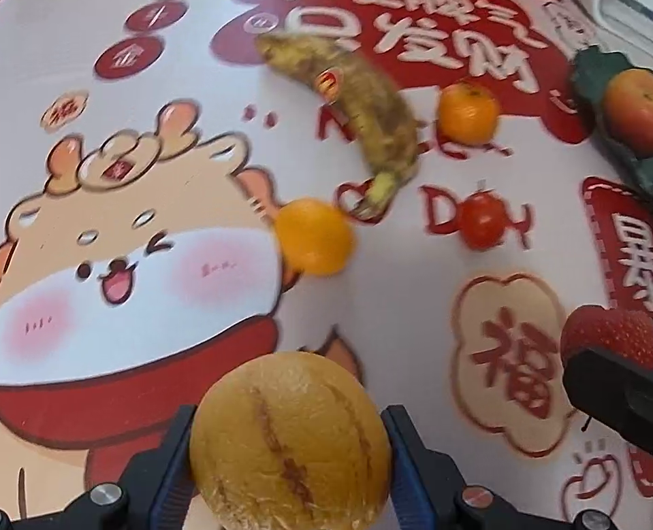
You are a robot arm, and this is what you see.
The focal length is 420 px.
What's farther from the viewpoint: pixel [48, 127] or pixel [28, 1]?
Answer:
Probably pixel [28, 1].
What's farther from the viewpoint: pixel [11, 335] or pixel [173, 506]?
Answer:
Probably pixel [11, 335].
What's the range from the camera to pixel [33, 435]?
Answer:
That's 0.142 metres.
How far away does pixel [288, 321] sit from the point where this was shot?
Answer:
It's about 0.181 metres away.
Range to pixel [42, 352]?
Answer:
Roughly 0.161 metres from the viewpoint.
